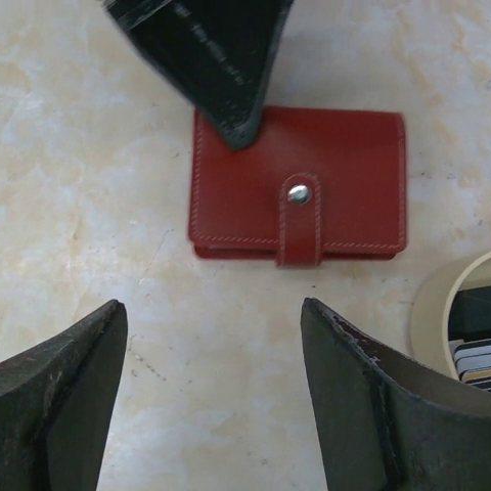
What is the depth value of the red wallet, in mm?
approx. 207 mm

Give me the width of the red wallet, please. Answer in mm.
approx. 102 mm

